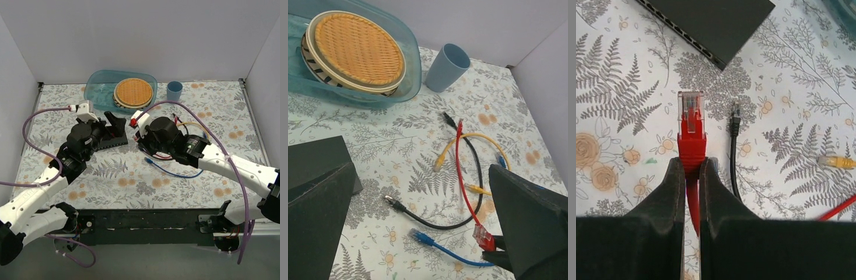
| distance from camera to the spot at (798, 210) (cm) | 36.3 |
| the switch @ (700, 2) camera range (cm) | 33.7 |
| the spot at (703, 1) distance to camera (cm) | 33.8 |
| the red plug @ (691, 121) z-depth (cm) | 13.1 |
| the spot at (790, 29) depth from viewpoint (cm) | 38.1 |
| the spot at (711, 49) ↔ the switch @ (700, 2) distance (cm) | 5.9 |
